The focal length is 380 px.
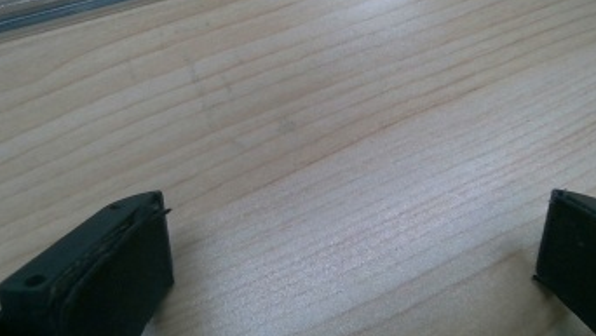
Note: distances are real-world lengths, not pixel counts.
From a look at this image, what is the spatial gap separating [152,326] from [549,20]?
163 mm

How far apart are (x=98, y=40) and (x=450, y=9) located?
129mm

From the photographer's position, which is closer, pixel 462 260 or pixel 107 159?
pixel 462 260

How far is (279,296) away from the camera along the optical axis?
0.09 meters

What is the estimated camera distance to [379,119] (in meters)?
0.12

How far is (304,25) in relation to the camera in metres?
0.14

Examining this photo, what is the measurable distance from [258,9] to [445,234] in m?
0.10

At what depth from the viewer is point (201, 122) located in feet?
0.40

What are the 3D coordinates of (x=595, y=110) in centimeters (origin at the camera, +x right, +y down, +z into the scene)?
(9.4, -1.8, 11.5)

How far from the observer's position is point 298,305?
92mm

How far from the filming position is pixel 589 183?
0.10 metres

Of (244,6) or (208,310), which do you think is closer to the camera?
(208,310)

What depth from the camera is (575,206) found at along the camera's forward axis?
0.07m

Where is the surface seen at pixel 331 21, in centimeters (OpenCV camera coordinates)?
(1.3, -5.3, 13.9)

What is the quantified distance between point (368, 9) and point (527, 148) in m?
0.07

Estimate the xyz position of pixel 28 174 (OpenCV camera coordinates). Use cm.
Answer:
(-7.9, 0.2, 11.4)

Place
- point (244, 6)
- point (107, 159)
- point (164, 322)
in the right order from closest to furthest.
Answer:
point (164, 322) < point (107, 159) < point (244, 6)

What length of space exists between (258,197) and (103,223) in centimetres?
4.4

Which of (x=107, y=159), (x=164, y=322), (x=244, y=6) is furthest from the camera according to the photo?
(x=244, y=6)

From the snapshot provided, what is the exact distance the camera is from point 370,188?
0.11 meters

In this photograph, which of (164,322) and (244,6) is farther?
(244,6)

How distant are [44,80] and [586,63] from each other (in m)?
0.18

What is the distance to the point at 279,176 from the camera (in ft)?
0.36
